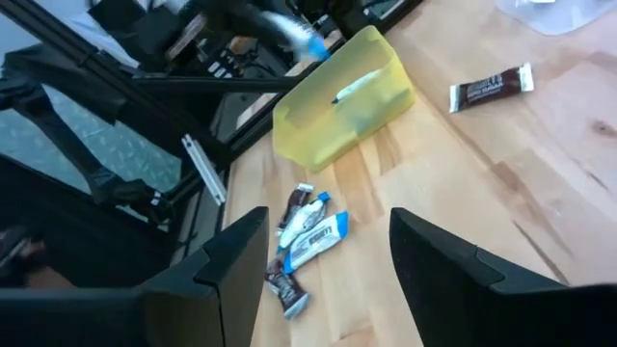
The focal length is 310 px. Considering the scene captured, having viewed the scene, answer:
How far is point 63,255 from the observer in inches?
82.06

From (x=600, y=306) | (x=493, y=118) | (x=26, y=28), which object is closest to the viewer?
(x=600, y=306)

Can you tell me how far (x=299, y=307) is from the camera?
0.996 ft

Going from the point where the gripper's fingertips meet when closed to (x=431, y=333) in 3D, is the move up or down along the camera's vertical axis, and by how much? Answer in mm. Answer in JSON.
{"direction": "down", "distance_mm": 24}

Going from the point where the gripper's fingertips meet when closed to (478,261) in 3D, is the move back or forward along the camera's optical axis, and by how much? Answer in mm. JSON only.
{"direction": "back", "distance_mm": 40}

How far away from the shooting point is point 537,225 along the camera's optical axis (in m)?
0.21

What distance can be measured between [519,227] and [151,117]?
58.8 cm

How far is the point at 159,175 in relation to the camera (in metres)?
3.15

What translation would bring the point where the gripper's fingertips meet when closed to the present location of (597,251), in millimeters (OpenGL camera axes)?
(163, -29, -76)

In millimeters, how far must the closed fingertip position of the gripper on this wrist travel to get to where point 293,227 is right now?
264

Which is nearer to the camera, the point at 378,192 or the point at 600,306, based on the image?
the point at 600,306

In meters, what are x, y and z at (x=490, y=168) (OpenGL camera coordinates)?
(0.154, 0.003, -0.261)

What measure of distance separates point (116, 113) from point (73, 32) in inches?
116.95

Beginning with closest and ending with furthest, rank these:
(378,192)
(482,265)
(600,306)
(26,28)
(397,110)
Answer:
(600,306), (482,265), (378,192), (397,110), (26,28)

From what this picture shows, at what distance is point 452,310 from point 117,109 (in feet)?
11.60

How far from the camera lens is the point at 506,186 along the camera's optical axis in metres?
0.24

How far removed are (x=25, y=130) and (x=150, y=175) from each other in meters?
1.02

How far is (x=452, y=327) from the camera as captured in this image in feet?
0.23

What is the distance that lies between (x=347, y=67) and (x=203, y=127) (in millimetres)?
319

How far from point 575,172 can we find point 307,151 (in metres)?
0.27

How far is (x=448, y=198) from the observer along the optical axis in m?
0.27

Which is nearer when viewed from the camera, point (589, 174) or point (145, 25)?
point (589, 174)

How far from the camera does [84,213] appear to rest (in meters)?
2.34

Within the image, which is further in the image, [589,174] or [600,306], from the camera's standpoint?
[589,174]

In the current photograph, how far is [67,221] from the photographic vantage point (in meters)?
2.21

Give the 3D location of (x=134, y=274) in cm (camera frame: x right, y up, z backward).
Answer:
(-135.5, -80.4, -244.3)

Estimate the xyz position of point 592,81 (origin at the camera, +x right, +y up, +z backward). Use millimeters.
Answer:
(224, 71, -243)
